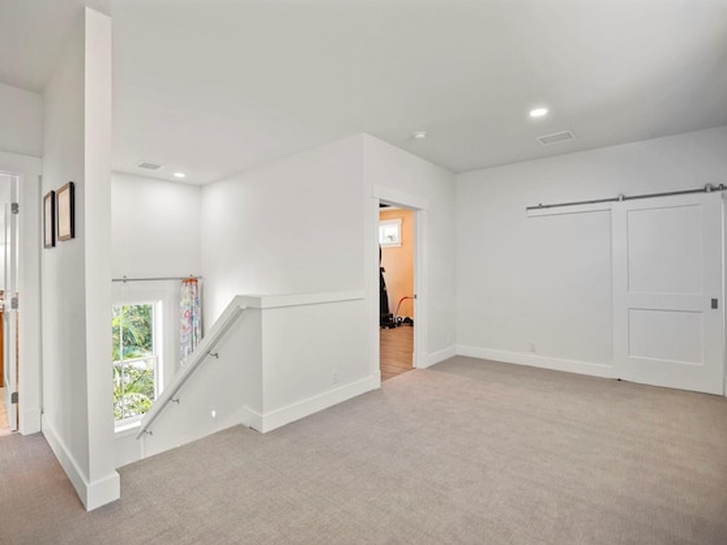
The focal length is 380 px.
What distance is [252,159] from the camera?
4955 mm

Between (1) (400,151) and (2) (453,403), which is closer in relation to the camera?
(2) (453,403)

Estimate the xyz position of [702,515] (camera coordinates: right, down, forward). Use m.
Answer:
(1.73, 1.24, 1.91)

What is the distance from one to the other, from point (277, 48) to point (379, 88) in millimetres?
864

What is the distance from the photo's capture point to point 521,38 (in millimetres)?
2349

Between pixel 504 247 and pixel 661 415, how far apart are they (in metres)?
2.58

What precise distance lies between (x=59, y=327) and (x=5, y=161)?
139cm

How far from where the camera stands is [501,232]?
5.21 meters

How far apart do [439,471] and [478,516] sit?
17.8 inches

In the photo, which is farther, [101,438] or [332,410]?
[332,410]

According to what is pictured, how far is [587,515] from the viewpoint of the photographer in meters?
1.93

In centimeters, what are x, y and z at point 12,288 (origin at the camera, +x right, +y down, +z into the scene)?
(-278, 13, 301)

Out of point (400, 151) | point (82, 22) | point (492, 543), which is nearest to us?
point (492, 543)

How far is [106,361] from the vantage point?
2063 mm

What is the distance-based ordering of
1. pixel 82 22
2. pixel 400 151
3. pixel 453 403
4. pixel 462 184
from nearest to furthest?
1. pixel 82 22
2. pixel 453 403
3. pixel 400 151
4. pixel 462 184

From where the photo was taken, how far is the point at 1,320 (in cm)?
466

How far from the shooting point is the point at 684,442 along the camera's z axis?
274 centimetres

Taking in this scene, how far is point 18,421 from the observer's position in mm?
2965

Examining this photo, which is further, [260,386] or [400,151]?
[400,151]

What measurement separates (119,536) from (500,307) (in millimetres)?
4645

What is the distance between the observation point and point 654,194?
4.10 meters

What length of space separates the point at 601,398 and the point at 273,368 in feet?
10.4

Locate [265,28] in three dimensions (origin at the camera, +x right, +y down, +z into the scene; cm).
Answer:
(-58, -145, 225)
